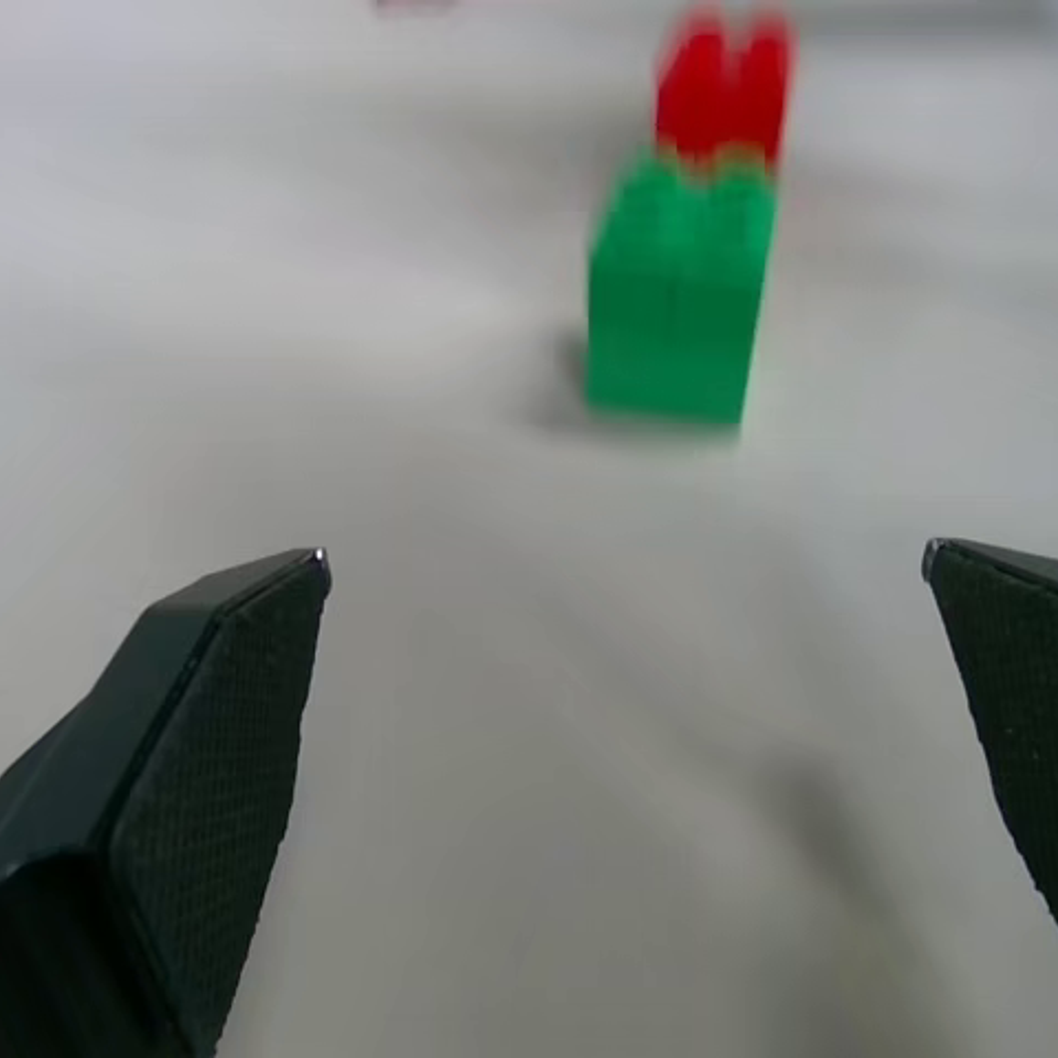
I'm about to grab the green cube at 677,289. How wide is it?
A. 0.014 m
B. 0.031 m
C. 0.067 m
B
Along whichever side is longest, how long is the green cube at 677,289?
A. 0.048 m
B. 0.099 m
A
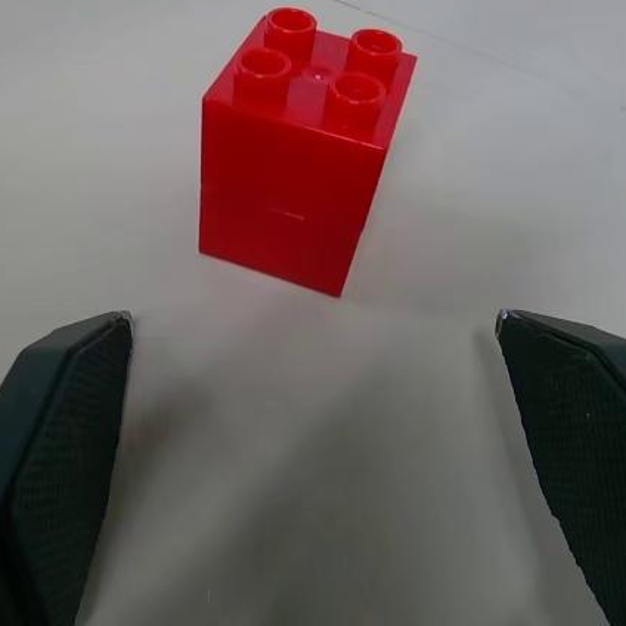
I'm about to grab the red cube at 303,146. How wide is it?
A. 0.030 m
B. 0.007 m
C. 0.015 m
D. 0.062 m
A
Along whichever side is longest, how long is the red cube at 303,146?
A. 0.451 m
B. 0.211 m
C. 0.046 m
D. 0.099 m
C
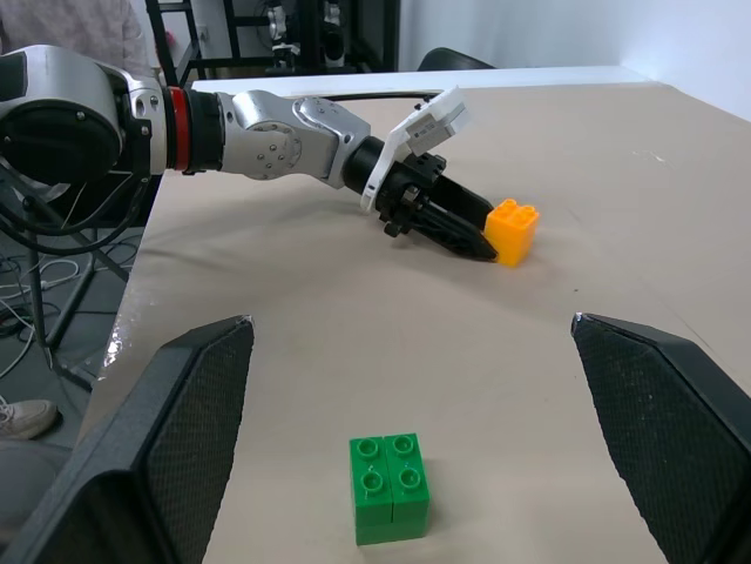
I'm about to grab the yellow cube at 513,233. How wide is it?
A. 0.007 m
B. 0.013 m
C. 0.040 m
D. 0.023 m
C
